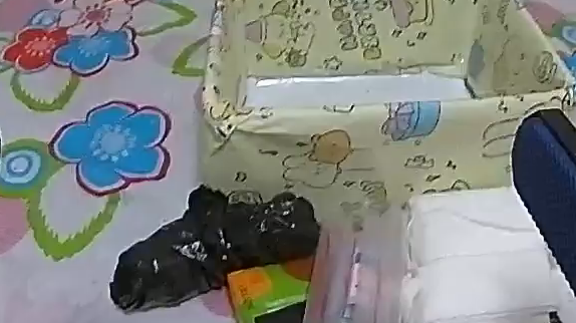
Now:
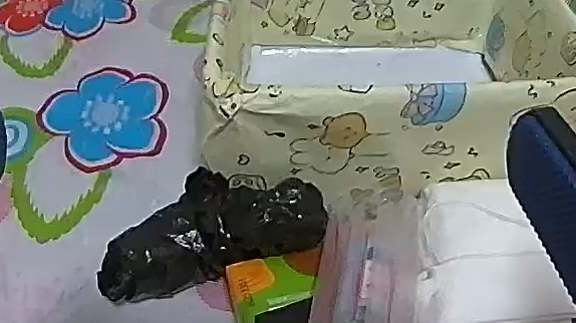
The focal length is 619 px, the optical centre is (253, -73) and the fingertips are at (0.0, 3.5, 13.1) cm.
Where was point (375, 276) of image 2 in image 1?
[363, 277]
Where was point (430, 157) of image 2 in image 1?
[412, 171]
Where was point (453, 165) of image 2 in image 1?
[433, 177]
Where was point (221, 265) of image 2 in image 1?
[223, 273]
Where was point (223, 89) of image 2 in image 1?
[220, 112]
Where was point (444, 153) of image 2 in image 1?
[424, 167]
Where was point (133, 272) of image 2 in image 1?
[143, 281]
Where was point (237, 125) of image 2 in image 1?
[233, 145]
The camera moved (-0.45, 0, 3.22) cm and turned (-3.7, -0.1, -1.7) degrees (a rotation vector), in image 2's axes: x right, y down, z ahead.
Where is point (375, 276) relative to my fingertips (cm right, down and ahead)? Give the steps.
Same point in image 1: (363, 277)
Lens distortion: too large to triangulate
Depth by eye ≈ 22.6 cm
Right of the camera ≈ 5.1 cm
Down from the camera ≈ 14.6 cm
From the fingertips = (right, down, depth) − fingertips = (5.1, 14.6, 22.6) − (0.0, 3.5, 13.1) = (5.1, 11.1, 9.5) cm
Between the fingers? no
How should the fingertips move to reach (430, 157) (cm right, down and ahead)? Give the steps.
Same point in image 1: (412, 171)
Lens distortion: large, but it mostly cancels out here
Corrected for the turn = (412, 171) rotated by (3.7, 0.1, 1.7) degrees = (403, 130)
Shift in x = 403 − 430 = -27 px
Pixels from centre = 403 − 253 = 150 px
Depth = (focal length × move right − pixels from centre × move ahead) ÷ shift = (619 × (-0.45) − 150 × 3.22) ÷ (-27) = (-278.55 − 483) ÷ (-27) = -761.55 ÷ (-27) = 28.2 cm
Right of the camera ≈ 8.8 cm
Down from the camera ≈ 11.4 cm
From the fingertips = (right, down, depth) − fingertips = (8.8, 11.4, 28.2) − (0.0, 3.5, 13.1) = (8.8, 7.9, 15.1) cm
Between the fingers? no
